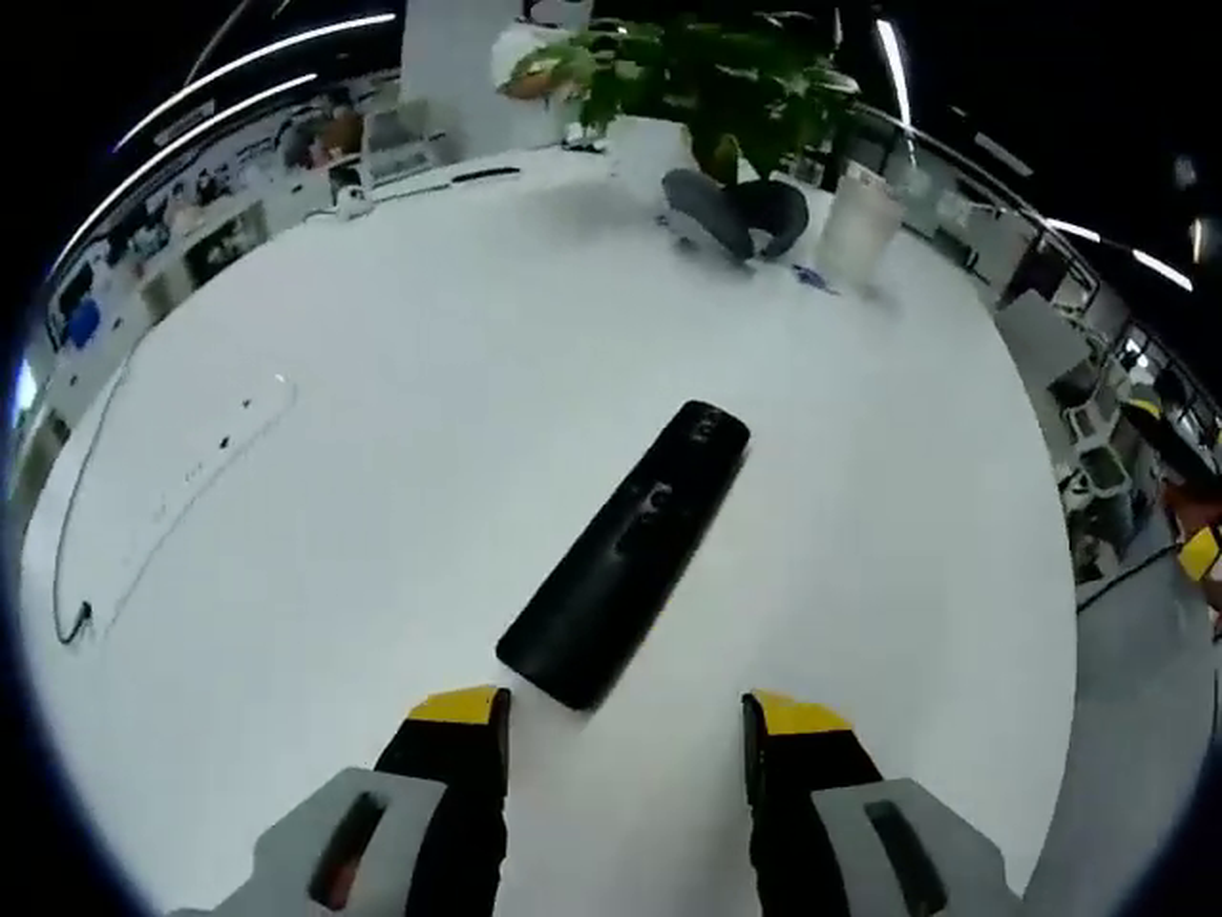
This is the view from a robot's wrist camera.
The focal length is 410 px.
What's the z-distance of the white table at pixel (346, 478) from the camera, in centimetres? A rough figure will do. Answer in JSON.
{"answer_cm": 16}
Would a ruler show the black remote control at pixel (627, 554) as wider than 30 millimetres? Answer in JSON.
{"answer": true}
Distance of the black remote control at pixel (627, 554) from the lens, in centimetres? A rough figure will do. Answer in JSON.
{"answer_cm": 15}
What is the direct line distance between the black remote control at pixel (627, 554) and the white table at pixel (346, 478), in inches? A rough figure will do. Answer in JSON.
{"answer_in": 6}
